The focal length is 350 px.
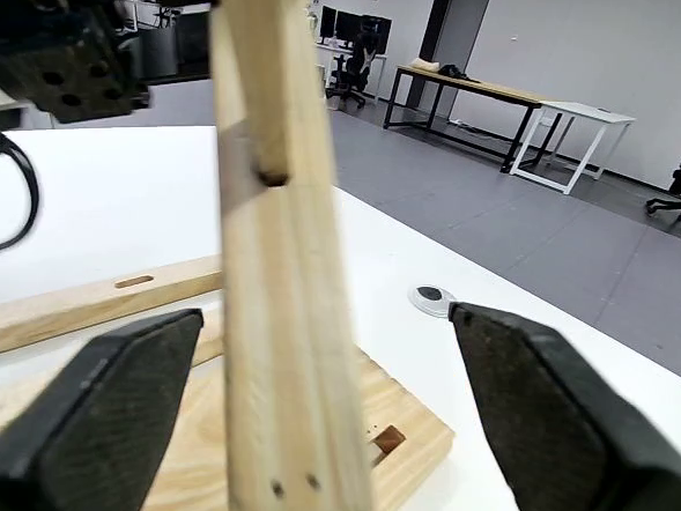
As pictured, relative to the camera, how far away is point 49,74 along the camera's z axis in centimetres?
13.5

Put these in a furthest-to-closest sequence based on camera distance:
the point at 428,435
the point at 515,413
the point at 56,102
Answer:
the point at 428,435 > the point at 56,102 > the point at 515,413

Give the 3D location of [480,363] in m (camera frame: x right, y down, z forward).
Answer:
(0.034, 0.026, 0.085)

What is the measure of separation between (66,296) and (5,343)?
51 millimetres

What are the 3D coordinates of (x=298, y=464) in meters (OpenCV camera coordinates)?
(-0.008, 0.042, 0.069)

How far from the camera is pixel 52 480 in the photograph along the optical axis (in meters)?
0.046

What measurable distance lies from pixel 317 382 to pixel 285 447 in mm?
14

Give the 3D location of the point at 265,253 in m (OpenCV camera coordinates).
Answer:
(-0.019, 0.000, 0.089)

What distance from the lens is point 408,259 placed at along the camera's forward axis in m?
0.452

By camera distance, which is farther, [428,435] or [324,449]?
[428,435]

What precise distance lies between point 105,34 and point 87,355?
0.131 metres

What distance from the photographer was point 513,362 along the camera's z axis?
70 millimetres

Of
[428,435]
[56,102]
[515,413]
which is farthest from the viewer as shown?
[428,435]

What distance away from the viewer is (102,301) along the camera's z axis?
286mm

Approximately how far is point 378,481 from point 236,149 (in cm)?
18.7

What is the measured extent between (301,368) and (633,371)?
0.418m

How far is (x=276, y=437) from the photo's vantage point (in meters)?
0.072

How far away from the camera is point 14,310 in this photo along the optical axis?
26.5 centimetres

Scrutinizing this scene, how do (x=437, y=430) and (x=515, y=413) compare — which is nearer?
(x=515, y=413)

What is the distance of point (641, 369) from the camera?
35.4cm

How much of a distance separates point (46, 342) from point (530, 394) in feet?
1.084

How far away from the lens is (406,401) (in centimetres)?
23.6

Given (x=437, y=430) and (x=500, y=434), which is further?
(x=437, y=430)
